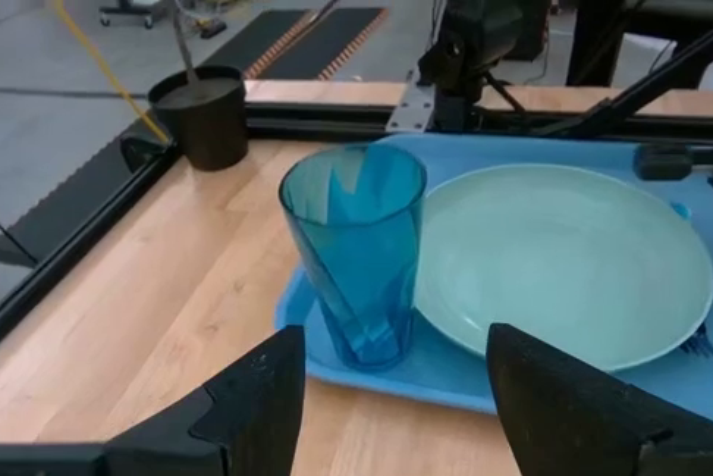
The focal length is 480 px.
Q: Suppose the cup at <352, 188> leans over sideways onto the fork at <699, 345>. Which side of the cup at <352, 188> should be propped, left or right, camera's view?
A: Right.
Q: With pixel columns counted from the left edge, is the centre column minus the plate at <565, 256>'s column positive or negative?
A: Negative.
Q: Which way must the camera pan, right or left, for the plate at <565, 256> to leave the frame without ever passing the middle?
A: Left.
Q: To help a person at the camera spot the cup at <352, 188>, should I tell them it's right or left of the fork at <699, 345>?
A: Left.
